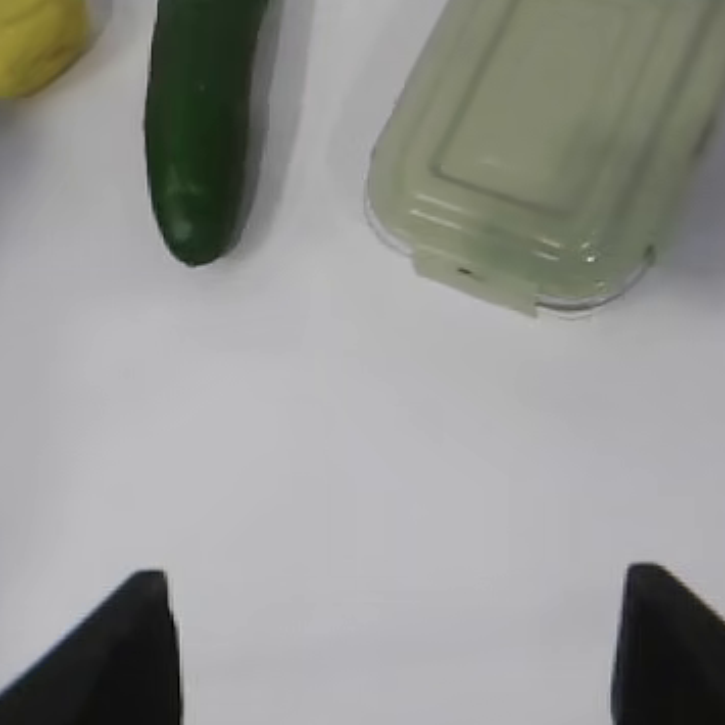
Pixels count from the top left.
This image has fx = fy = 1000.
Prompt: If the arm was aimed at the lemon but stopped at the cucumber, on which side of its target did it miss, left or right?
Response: Right

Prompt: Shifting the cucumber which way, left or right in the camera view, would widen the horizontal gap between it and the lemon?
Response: Right

